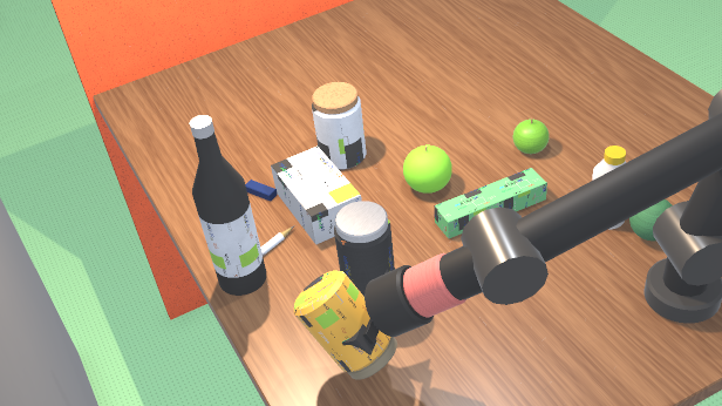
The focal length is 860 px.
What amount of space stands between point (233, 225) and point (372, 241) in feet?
0.660

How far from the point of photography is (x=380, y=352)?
110.9cm

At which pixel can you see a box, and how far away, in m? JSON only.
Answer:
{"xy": [490, 196], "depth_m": 1.374}

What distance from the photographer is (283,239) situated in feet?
4.569

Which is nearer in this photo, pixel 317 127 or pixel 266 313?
pixel 266 313

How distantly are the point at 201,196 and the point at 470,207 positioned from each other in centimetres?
42.7

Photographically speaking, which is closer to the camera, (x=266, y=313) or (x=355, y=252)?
(x=355, y=252)

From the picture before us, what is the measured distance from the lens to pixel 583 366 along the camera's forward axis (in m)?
1.160

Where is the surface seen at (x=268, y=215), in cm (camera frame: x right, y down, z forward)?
(-15.4, 2.1, 144.6)

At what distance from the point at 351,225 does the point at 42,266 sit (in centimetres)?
154.1

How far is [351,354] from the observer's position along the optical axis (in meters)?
1.102

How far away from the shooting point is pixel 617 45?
1722 millimetres

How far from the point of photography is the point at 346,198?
1363mm

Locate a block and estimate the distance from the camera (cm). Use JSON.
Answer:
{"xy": [260, 190], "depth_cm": 147.2}

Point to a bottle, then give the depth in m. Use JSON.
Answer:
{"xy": [225, 215], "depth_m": 1.206}

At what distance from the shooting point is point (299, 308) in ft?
3.613

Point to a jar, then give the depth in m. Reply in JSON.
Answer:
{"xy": [340, 322], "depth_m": 1.087}

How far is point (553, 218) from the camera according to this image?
0.988 metres

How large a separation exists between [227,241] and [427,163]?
359mm

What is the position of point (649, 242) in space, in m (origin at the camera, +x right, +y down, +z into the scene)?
(0.435, 0.060, 1.319)
